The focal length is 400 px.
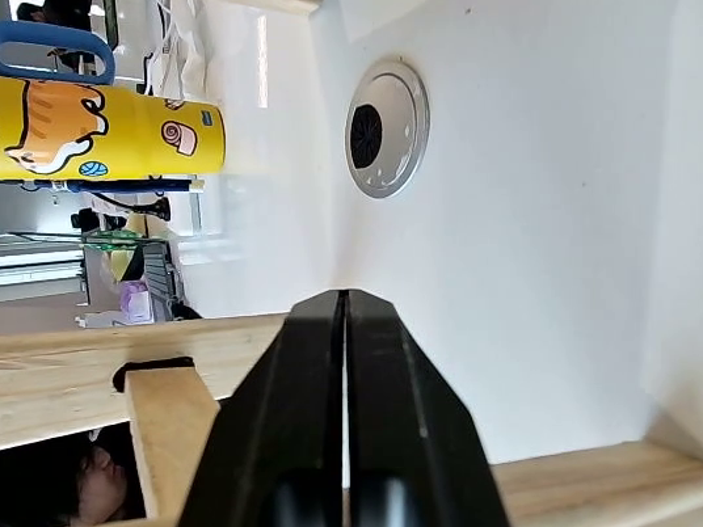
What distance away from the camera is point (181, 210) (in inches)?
20.35

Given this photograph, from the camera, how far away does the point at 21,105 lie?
11.92 inches

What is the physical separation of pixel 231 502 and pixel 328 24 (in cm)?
22.9

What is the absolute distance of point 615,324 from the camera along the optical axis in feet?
0.370

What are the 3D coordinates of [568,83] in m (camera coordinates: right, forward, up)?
(0.061, 0.117, 0.051)

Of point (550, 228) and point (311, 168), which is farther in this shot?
point (311, 168)

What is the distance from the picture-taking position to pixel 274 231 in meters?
0.311

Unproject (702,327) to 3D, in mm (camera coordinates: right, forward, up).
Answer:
(83, 97, -15)

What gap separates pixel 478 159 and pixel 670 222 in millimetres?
62

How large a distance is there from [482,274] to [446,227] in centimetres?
2.4

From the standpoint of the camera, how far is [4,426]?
173 mm

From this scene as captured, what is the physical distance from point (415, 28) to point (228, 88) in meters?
0.253

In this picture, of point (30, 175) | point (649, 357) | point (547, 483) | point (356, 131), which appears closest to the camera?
point (547, 483)

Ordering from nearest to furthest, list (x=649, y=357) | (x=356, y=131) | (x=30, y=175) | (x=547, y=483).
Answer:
(x=547, y=483)
(x=649, y=357)
(x=356, y=131)
(x=30, y=175)

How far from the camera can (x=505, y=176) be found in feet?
0.448

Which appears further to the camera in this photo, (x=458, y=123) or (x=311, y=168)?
(x=311, y=168)

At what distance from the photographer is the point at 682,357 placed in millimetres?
100

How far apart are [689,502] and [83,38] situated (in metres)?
0.492

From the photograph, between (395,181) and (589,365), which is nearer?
(589,365)

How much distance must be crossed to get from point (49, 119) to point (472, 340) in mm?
358

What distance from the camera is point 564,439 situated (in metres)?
0.129

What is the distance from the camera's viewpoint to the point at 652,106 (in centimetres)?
10.1

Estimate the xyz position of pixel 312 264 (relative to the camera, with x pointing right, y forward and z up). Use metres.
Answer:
(-0.026, 0.262, -0.001)
